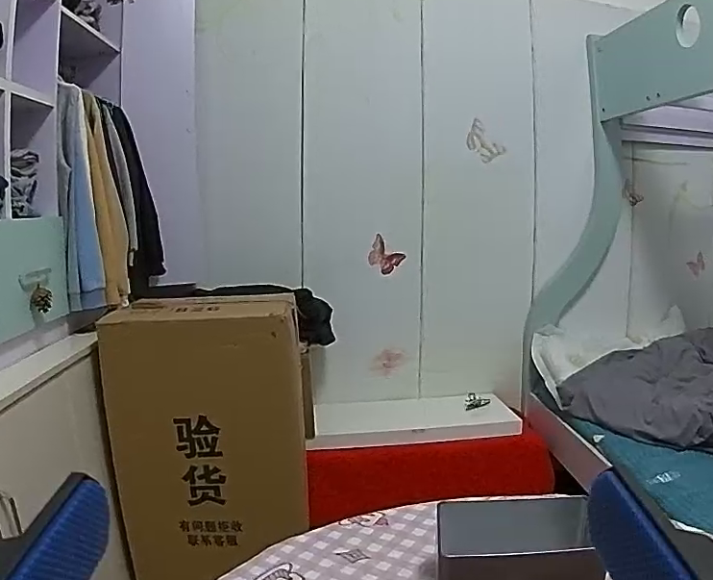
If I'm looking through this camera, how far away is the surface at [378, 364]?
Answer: 200.9 cm
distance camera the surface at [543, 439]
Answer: 184.3 cm
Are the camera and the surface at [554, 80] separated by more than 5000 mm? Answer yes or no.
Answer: no
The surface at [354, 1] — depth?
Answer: 184.8 cm
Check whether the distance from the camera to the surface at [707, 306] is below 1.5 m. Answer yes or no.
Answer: no
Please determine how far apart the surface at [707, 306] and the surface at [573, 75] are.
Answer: 103.8 cm
